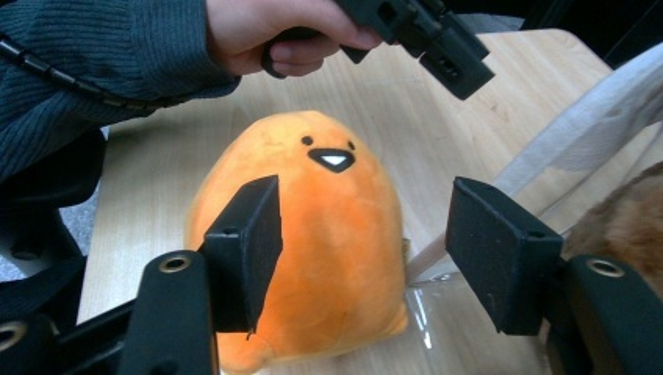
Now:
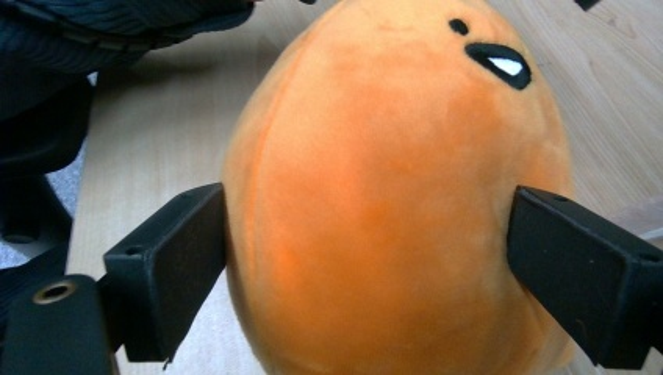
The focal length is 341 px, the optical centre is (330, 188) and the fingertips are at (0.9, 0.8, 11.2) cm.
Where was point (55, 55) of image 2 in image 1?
[95, 113]
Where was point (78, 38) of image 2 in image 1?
[113, 102]
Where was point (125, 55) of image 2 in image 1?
[141, 112]
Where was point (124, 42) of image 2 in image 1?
[144, 104]
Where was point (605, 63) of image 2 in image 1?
[484, 139]
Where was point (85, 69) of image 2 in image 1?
[112, 120]
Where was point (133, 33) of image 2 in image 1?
[151, 99]
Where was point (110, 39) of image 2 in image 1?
[134, 103]
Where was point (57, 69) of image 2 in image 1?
[93, 120]
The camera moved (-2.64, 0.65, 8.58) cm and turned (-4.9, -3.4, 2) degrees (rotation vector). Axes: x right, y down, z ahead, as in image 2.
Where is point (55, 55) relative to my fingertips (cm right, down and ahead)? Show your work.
Match in image 1: (95, 113)
Lens distortion: small
With the camera's turn undone = (95, 113) rotated by (4.9, 3.4, -2) degrees = (116, 93)
Disparity in x = 116 - 55 = 61 px
Pixels from centre = 116 - 330 = -214 px
Depth = (focal length * move right - pixels from centre * move ahead) / disparity = (341 * (-2.64) - (-214) * 8.58) / 61 = (-900.24 - (-1836.12)) / 61 = 935.88 / 61 = 15.3 cm
Right of the camera ~ -12.5 cm
Down from the camera ~ -6.1 cm
From the fingertips = (right, down, depth) - fingertips = (-12.5, -6.1, 15.3) - (0.9, 0.8, 11.2) = (-13.4, -6.9, 4.1) cm
Between the fingers? no
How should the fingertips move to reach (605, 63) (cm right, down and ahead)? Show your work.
Match in image 1: (484, 139)
Lens distortion: small
With the camera's turn undone = (484, 139) rotated by (4.9, 3.4, -2) degrees = (510, 101)
Disparity in x = 510 - 605 = -95 px
Pixels from centre = 510 - 330 = 180 px
Depth = (focal length * move right - pixels from centre * move ahead) / disparity = (341 * (-2.64) - 180 * 8.58) / (-95) = (-900.24 - 1544.4) / (-95) = -2444.64 / (-95) = 25.7 cm
Right of the camera ~ 21.0 cm
Down from the camera ~ -9.6 cm
From the fingertips = (right, down, depth) - fingertips = (21.0, -9.6, 25.7) - (0.9, 0.8, 11.2) = (20.1, -10.4, 14.5) cm
Between the fingers? no
